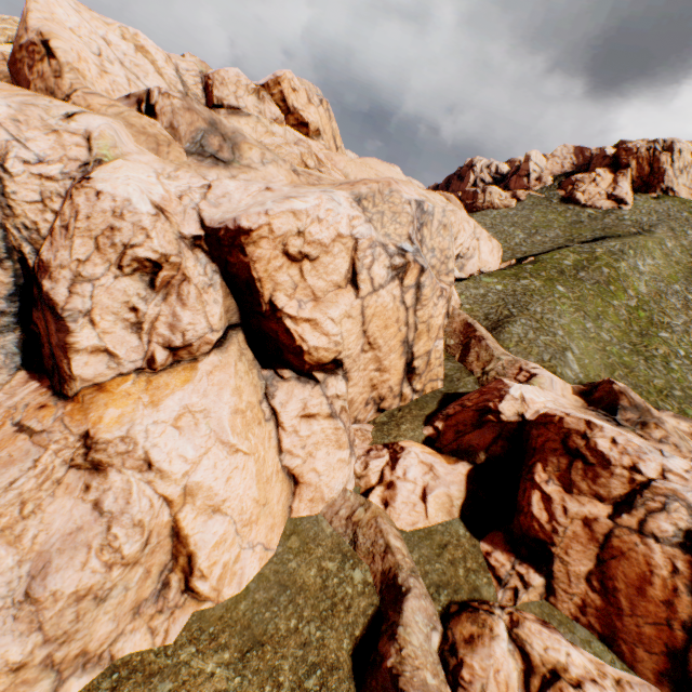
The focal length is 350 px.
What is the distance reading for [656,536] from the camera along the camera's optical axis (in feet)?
46.9

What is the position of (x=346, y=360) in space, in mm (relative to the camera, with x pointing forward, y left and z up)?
(20234, -32, -854)

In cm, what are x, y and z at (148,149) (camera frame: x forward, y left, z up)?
(2216, 1264, 1257)

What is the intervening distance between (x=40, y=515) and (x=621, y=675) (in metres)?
22.4

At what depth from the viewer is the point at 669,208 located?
6594cm

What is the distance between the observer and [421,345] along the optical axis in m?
24.9

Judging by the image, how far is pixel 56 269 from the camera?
1594 cm

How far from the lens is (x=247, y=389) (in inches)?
720

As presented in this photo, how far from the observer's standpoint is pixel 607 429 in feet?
56.7

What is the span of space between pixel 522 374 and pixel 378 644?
21.6m

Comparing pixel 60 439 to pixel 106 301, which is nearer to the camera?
pixel 60 439

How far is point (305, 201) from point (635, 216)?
7566 cm

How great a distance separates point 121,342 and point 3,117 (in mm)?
13009

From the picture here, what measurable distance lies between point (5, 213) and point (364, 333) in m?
19.3

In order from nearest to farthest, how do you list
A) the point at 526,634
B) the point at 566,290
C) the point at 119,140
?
the point at 526,634, the point at 119,140, the point at 566,290

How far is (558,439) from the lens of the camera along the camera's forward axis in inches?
721

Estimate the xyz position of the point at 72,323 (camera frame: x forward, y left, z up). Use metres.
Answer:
(15.42, 12.17, 0.99)

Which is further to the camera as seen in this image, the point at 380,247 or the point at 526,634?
the point at 380,247

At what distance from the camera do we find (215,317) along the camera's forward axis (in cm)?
1722

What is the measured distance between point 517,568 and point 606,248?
49901 millimetres

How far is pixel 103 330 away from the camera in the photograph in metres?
15.8

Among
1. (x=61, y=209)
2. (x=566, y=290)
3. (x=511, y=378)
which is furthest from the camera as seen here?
(x=566, y=290)

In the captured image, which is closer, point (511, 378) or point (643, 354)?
point (511, 378)
